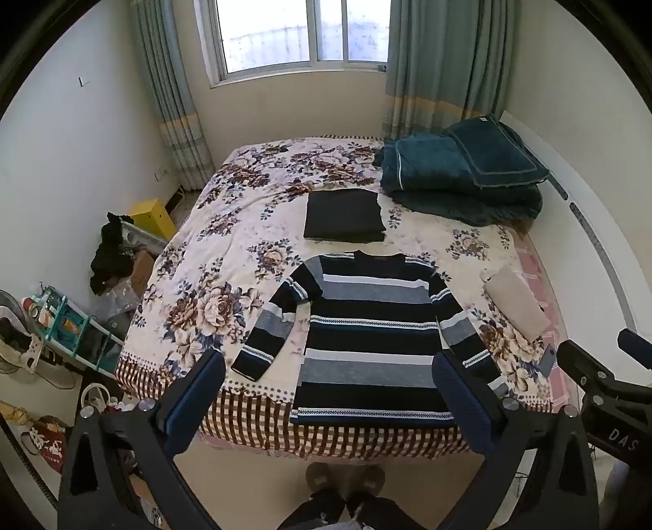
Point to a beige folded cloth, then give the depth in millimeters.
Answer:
(516,302), 791 millimeters

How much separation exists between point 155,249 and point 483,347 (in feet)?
6.686

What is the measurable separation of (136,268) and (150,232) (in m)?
0.435

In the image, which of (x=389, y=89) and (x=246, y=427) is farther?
(x=389, y=89)

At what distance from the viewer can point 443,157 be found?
3.298 ft

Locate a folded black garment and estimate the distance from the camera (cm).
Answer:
(344, 214), 96.9 cm

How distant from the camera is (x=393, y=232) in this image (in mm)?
1037

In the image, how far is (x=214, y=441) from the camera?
65.5 cm

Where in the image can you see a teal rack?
(69, 326)

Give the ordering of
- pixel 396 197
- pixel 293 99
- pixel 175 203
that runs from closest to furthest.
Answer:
pixel 396 197
pixel 293 99
pixel 175 203

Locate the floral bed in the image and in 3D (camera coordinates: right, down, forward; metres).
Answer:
(228, 261), at (-0.413, -0.057, 0.954)

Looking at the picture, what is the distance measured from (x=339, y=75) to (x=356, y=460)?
2.134 metres

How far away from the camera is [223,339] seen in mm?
755

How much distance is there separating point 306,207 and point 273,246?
10.33 inches

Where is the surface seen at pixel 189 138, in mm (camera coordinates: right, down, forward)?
(-1212, -1177, 1657)

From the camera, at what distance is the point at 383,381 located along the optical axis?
2.184ft

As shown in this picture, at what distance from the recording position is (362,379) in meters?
0.670

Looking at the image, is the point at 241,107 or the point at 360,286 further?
the point at 241,107

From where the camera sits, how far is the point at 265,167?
1.362 metres

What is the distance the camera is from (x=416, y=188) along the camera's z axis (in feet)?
3.427

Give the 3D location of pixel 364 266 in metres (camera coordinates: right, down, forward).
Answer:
(0.129, -0.036, 0.936)
